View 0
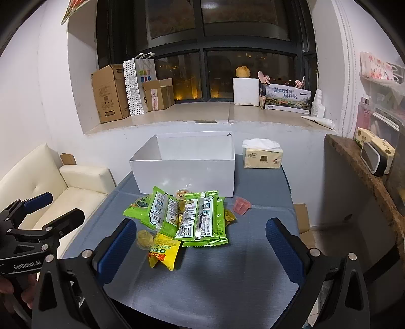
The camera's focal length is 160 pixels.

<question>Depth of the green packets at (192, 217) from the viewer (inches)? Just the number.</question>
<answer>11.3</answer>
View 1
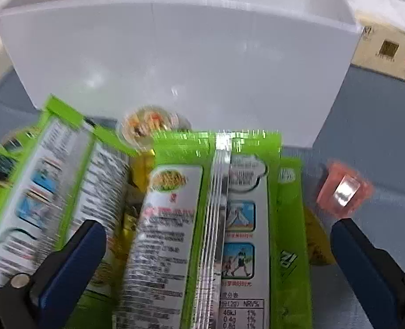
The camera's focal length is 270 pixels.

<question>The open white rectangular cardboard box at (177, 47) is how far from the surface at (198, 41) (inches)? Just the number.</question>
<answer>0.6</answer>
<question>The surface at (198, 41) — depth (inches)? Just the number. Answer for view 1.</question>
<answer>6.1</answer>
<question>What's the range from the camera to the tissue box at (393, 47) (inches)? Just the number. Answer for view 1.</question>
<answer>9.8</answer>
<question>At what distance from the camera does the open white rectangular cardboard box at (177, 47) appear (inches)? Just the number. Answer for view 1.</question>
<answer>6.3</answer>
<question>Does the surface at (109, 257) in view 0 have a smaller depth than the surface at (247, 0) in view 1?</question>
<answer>Yes</answer>
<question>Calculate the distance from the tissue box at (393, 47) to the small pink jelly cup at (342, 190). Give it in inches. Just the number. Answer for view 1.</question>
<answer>8.8</answer>
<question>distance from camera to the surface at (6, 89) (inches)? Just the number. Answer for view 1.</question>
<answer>10.6</answer>
